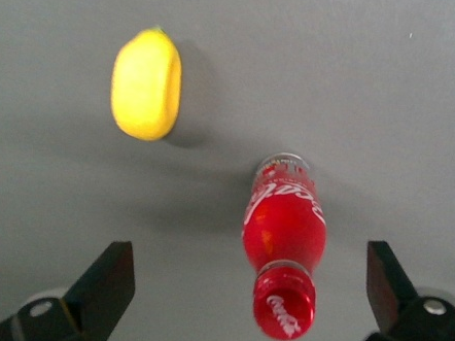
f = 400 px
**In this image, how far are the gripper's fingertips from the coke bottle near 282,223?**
5.3 centimeters

